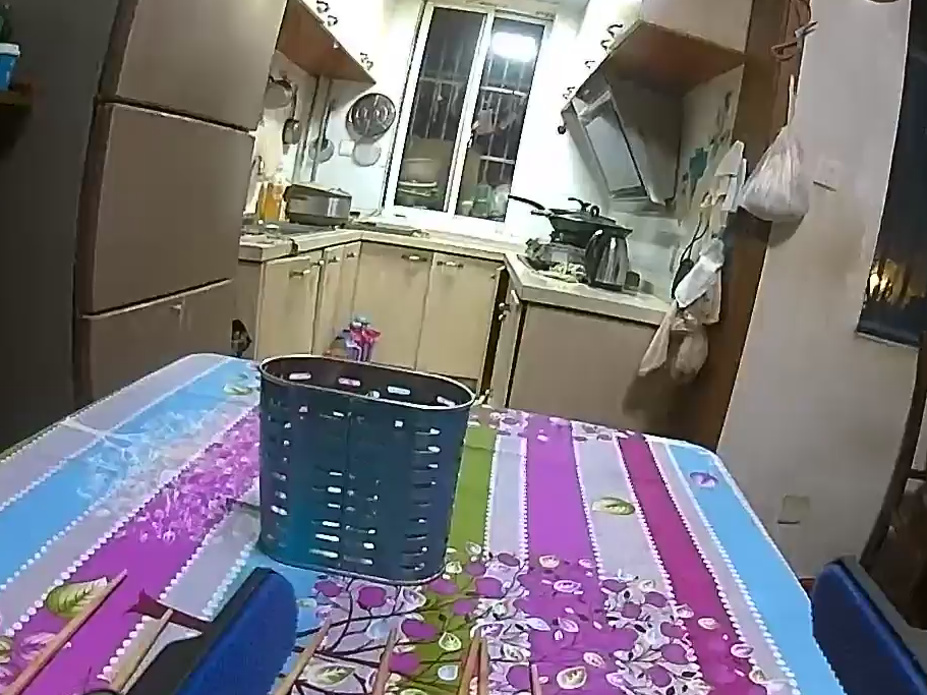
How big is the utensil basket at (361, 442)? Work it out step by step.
Physical size ≈ 15.7 cm
Edge pixels: (333, 571), (370, 364)
Size in pixels = sqrt((370 - 333)^2 + (571 - 364)^2) = 210 px
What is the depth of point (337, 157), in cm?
330.2
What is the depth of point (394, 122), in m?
3.313
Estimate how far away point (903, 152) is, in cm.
158.8
